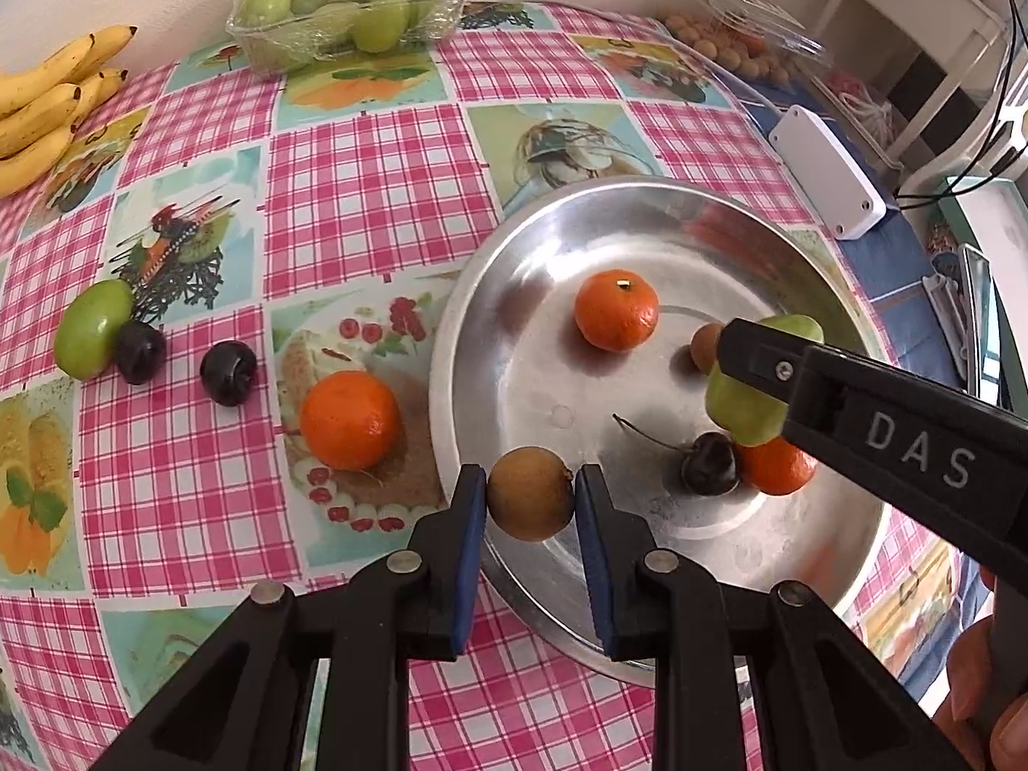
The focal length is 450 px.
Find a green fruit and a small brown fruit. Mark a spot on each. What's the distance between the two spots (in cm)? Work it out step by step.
Green fruit: at (744, 410), depth ≈ 14.6 cm
Small brown fruit: at (529, 482), depth ≈ 11.3 cm
Difference across the image ≈ 7.9 cm
Depth difference = 14.6 - 11.3 = 3.3 cm
Straight-line distance = √(difference across the image² + depth difference²) = √(7.9² + 3.3²) = 8.6 cm
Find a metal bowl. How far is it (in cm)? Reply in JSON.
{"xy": [517, 377], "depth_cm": 18.9}
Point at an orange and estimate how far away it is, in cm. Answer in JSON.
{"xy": [352, 423], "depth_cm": 14.4}
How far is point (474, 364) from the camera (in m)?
0.169
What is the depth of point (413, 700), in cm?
13.2
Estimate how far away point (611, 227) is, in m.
0.214
